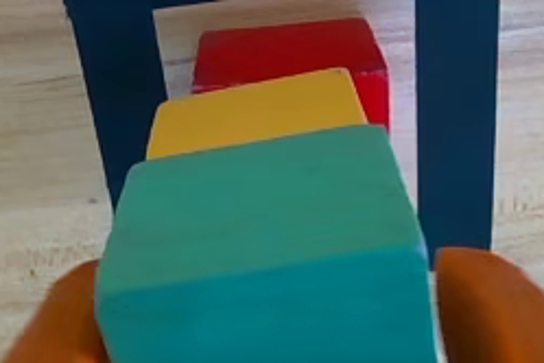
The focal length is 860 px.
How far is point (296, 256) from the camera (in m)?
0.105
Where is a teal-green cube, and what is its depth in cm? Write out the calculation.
Location: (265, 309)
Edge pixels: (109, 348), (429, 304)
Apparent span = √((429 − 109)² + (348 − 304)²) = 323 px
True span ≈ 4.0 cm
Depth = focal length × true span / apparent span = 860 × 4.0 / 323 = 10.7 cm
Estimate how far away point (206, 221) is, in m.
0.114
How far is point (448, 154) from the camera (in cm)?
22.1
